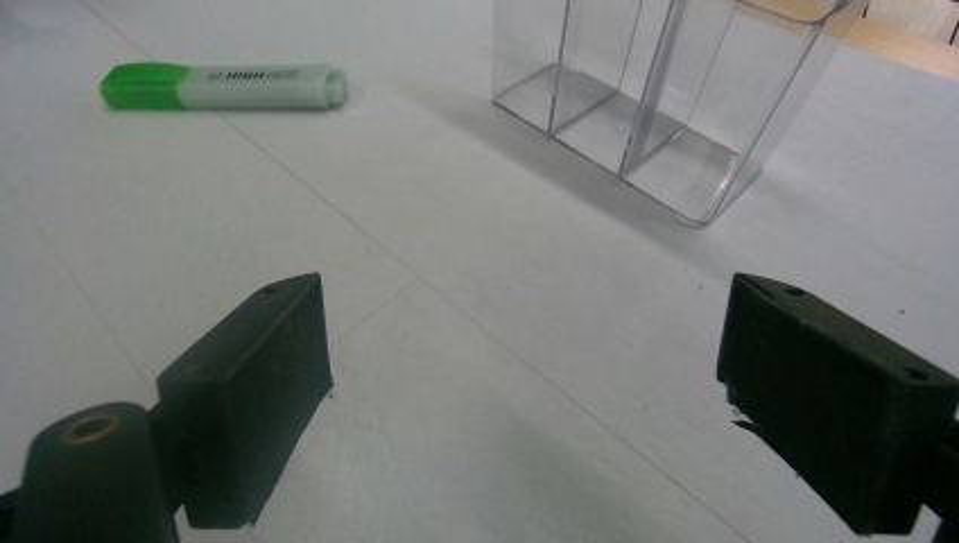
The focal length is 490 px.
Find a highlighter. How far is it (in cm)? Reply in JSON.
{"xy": [220, 87], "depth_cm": 24.5}
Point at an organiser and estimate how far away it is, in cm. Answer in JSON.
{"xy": [666, 91], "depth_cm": 18.3}
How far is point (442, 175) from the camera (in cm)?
22.5
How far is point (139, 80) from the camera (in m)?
0.25
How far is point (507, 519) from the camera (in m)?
0.14
